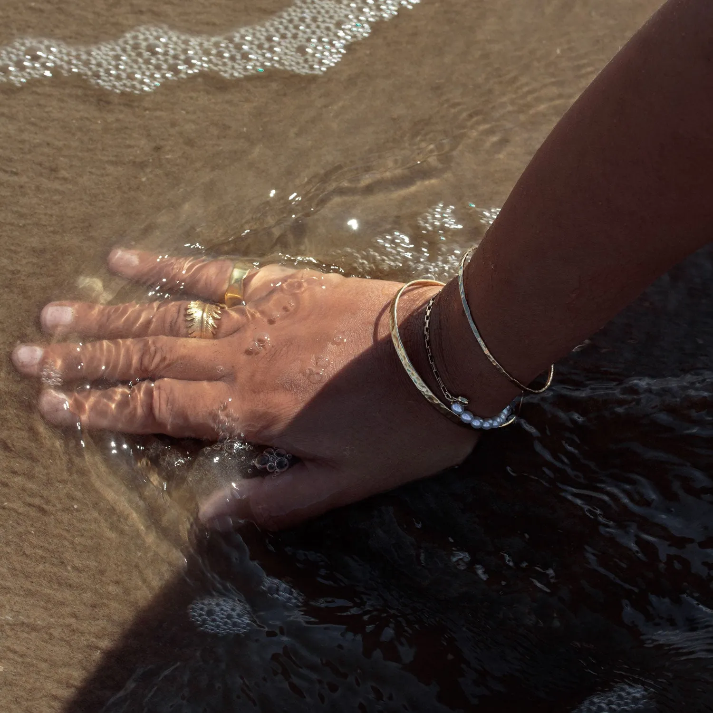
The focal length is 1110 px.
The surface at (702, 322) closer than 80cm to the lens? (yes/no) yes
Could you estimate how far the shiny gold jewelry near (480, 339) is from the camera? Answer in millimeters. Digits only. 381
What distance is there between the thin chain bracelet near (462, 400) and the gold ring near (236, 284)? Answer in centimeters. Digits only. 11.5
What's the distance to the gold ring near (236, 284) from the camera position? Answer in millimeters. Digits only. 459
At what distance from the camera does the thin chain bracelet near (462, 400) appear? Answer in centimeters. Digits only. 40.0
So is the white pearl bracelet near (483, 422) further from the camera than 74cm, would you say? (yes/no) no
